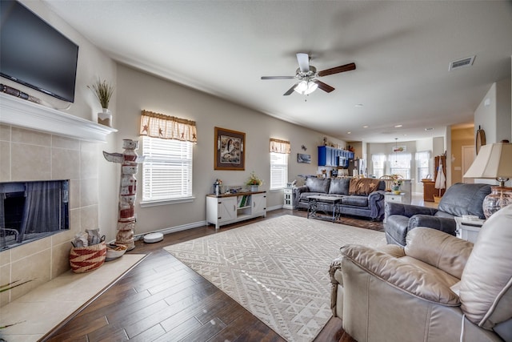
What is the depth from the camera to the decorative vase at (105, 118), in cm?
266.0
